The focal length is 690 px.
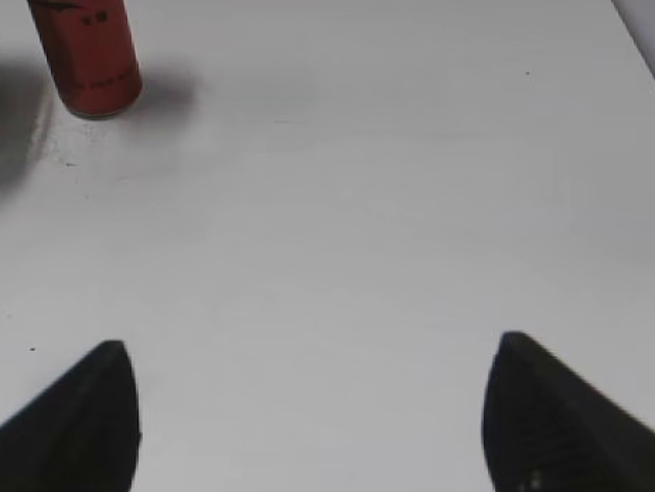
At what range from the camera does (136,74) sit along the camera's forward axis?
0.502 m

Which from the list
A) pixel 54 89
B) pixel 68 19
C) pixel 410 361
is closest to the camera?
pixel 410 361

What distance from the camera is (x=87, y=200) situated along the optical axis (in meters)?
0.447

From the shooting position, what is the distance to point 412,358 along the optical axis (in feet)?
1.212

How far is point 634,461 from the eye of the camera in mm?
80

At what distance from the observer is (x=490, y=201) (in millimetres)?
439

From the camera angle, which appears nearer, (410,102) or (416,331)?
(416,331)

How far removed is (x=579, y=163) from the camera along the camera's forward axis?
1.505 ft

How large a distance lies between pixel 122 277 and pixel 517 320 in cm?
22.7

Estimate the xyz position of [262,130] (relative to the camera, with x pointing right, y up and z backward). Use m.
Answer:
(-0.046, 0.081, -0.485)

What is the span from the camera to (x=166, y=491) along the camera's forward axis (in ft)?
1.075

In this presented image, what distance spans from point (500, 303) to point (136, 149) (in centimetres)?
26.2

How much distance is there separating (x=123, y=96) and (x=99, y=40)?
0.049 metres

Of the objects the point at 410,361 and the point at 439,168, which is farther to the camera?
the point at 439,168

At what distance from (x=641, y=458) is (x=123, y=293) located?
1.161 feet

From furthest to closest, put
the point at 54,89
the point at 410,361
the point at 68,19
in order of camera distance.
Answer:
the point at 54,89 → the point at 68,19 → the point at 410,361

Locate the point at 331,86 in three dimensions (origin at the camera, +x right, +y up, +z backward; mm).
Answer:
(3, 118, -514)

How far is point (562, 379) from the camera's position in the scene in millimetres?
100

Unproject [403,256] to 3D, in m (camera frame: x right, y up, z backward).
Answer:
(0.046, -0.006, -0.413)

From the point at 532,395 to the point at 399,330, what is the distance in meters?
0.283

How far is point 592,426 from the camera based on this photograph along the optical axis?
0.088 metres

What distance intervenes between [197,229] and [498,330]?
18.9 centimetres

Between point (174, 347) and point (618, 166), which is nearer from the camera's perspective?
point (174, 347)
